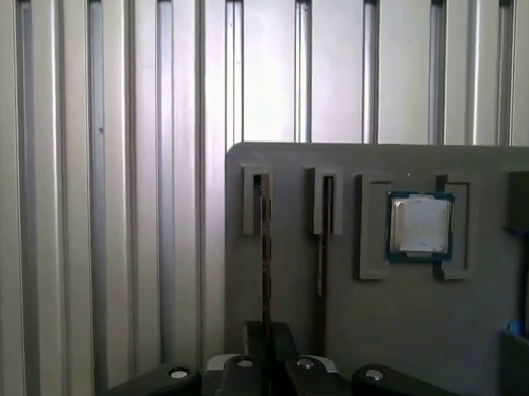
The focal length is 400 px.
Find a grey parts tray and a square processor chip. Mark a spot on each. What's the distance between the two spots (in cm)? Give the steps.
Grey parts tray: pixel (430, 320), depth ≈ 23.0 cm
Square processor chip: pixel (418, 228), depth ≈ 21.5 cm
Difference across the image ≈ 5.5 cm
Depth difference = 23.0 - 21.5 = 1.5 cm
Straight-line distance = sqrt(difference across the image^2 + depth difference^2) = sqrt(5.5^2 + 1.5^2) = 5.7 cm
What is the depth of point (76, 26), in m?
0.226
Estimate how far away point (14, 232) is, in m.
0.230
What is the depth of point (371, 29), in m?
0.231
